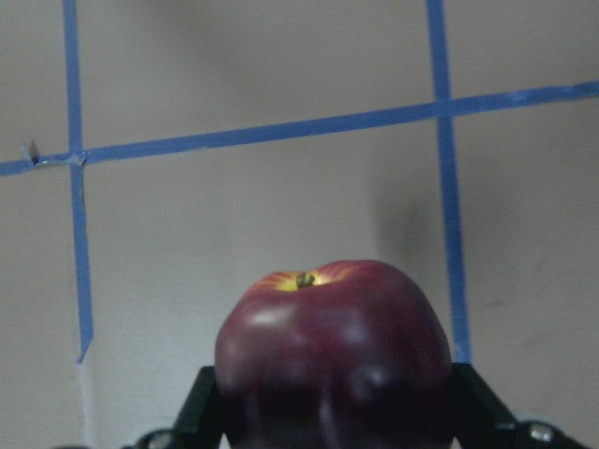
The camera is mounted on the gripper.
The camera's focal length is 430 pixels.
### Estimate, in the real 3D scene, the distance from point (174, 139) to point (461, 320). Measure in centimetres. No need to be exact.
Approx. 21 cm.

### how much deeper in the frame is point (174, 139) than point (362, 329)
Measure in centimetres. No need to be exact.
Approx. 15 cm.

### distance from camera to point (280, 146)? Measure in centimetres. No need to be exact.
Approx. 28 cm.

### What is the distance between the camera and point (78, 88)? Measure in centimetres. No need to be exact.
Approx. 30 cm.

### Estimate the camera's range to point (102, 21). Measure in centimetres. No need to be exact.
Approx. 29 cm.

### Tell me how far into the scene point (461, 320) sits, measured from the camera. Measure in centimetres. No need to be exact.
Approx. 26 cm.

